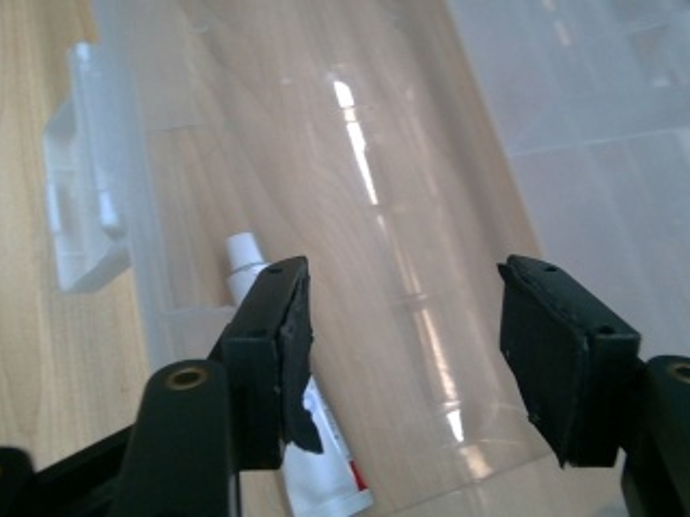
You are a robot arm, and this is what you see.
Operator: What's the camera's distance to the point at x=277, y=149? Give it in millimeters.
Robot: 256
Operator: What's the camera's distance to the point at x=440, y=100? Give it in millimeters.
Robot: 282
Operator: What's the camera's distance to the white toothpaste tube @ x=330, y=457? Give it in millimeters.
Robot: 208
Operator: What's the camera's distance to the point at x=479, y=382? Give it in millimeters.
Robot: 236
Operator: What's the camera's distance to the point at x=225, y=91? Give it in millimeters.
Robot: 261
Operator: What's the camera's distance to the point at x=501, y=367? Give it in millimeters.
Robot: 240
